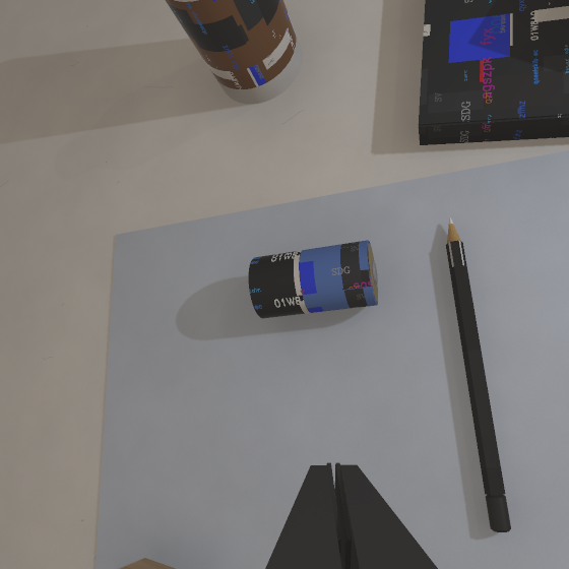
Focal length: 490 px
How far is the spot at pixel [136, 567] from the fingertips, broken down into sideways, up-down and forward-back? A rough figure will do. -> Left: 8 centimeters; down: 14 centimeters; forward: 9 centimeters.
Tell the distance of the fingers tips to the pencil. A rough figure will do. -> 14 centimeters.
To get the tool pointing straight at the spot at pixel [76, 78], which way do I go and by how much? A rough figure will do. -> Left: 17 centimeters; up: 9 centimeters.
what's the side-to-side gap from the fingers to the spot at pixel [150, 84]
A rough figure will do. -> Left: 11 centimeters.
Going by the picture from the wrist, should the gripper shift up or shift down to point at the spot at pixel [150, 84]? -> Up.
How far in the gripper's pointing direction does the battery lie beyond the fingertips? A rough figure will do. -> 13 centimeters.
